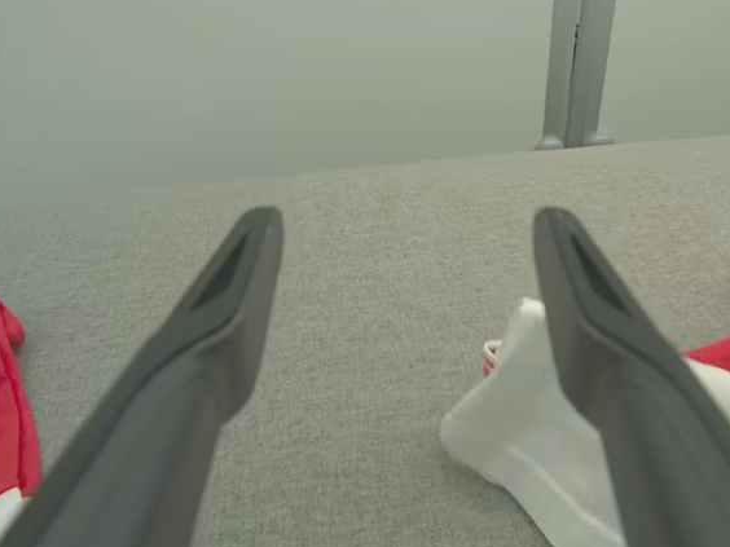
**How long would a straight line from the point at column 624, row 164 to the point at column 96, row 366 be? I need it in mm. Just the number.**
350

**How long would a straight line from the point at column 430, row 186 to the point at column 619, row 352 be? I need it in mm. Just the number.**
343

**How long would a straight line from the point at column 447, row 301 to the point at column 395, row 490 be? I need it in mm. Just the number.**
104

